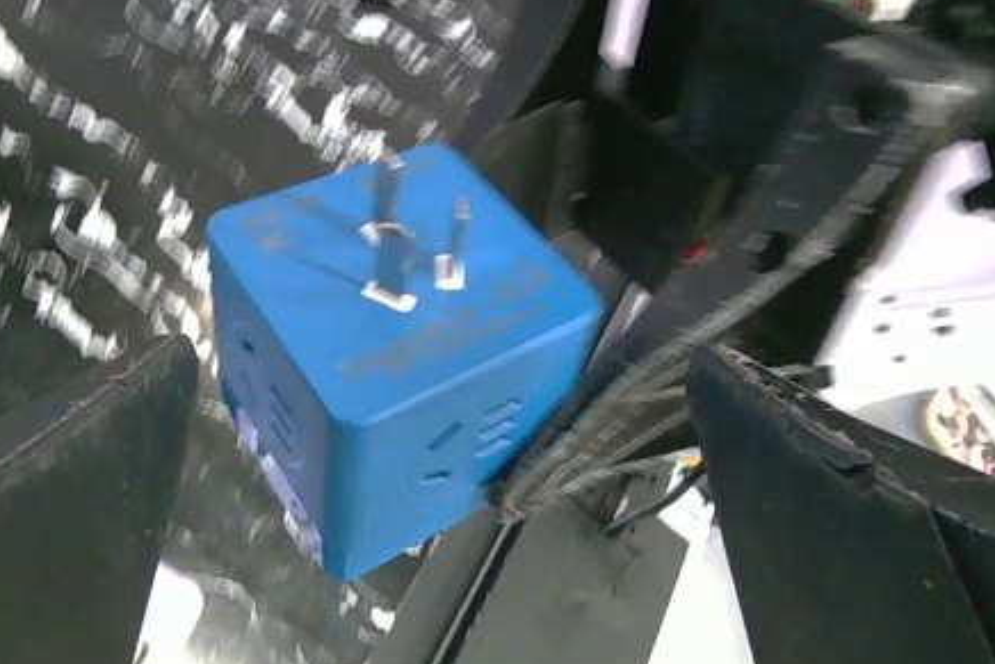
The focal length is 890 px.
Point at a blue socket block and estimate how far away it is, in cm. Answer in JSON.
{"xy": [384, 418], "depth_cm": 15.1}
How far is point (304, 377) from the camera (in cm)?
15.3
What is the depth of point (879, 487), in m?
0.085
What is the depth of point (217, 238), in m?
0.174
